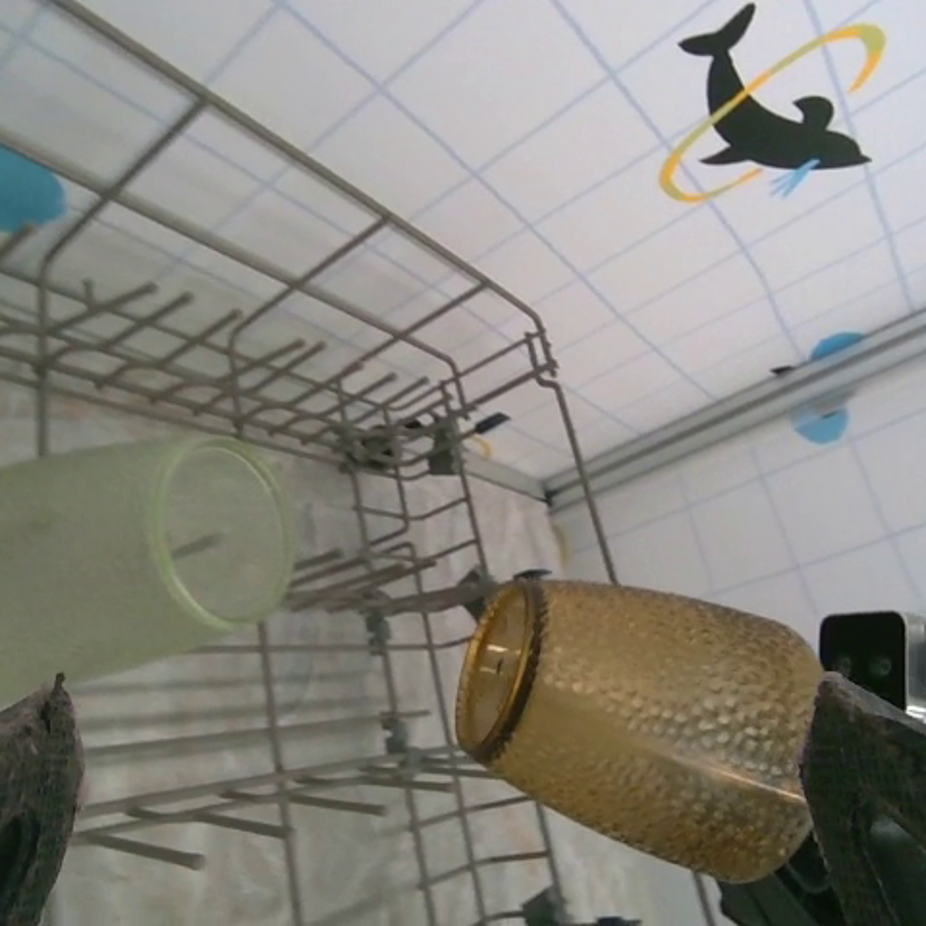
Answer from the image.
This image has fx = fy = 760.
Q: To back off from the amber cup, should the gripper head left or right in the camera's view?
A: left
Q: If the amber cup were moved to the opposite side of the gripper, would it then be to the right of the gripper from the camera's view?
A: no
